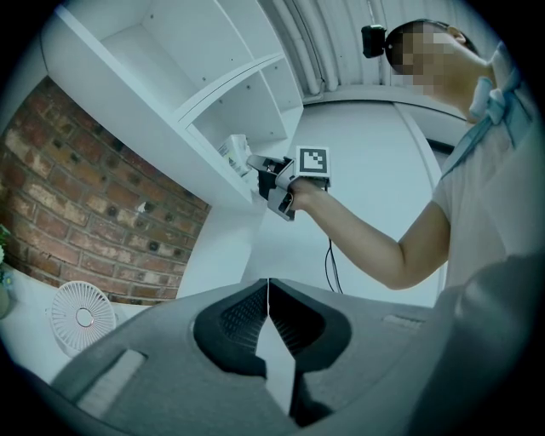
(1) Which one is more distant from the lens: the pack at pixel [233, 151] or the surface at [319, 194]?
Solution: The pack at pixel [233, 151]
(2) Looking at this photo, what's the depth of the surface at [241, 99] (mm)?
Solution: 341 mm
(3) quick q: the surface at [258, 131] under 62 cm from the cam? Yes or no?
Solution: Yes
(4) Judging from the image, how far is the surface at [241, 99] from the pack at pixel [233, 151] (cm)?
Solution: 24.7 cm
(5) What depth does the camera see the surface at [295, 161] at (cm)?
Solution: 23.1 cm
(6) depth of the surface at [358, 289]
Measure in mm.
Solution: 434 mm
